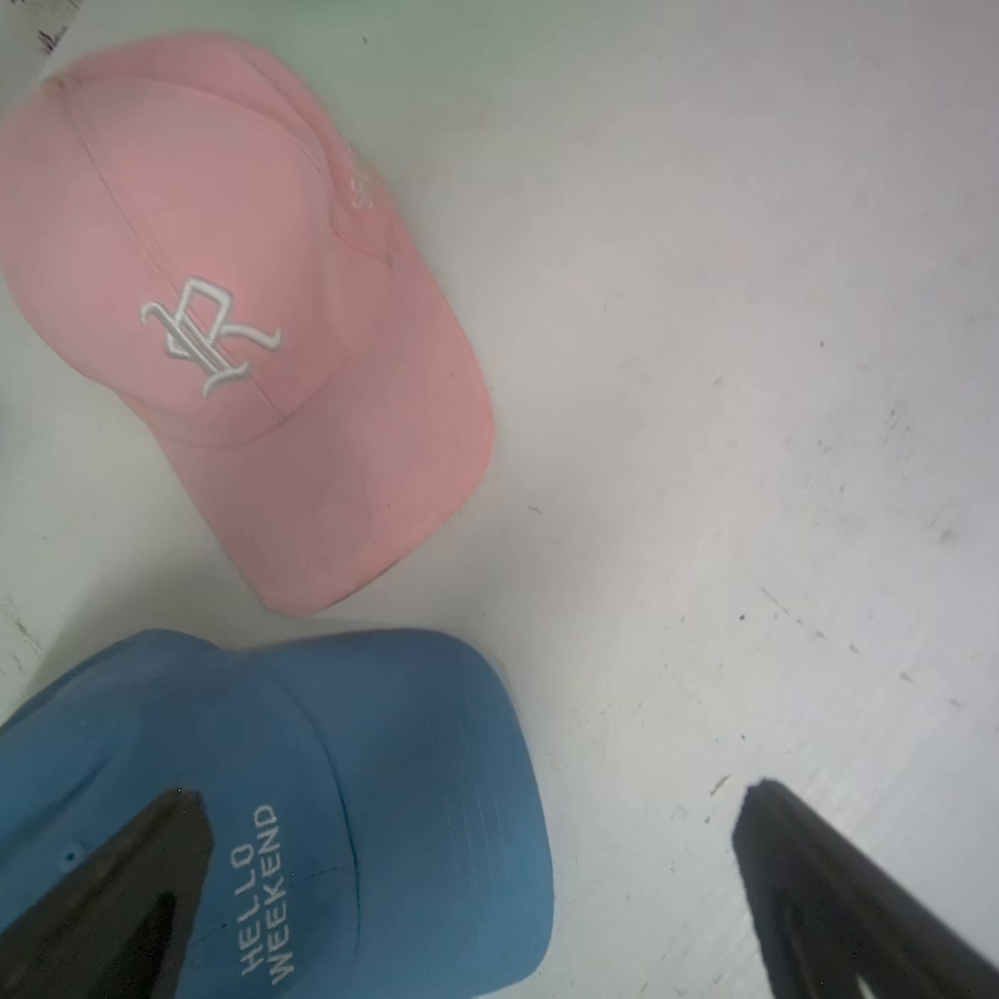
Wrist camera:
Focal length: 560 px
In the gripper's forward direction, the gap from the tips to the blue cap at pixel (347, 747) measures 93mm.
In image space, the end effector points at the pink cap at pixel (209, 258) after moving up.
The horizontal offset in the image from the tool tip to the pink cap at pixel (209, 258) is 100mm left.
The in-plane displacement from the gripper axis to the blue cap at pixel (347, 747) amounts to 50mm left and 95mm down.
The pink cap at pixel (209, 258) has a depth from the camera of 212mm.
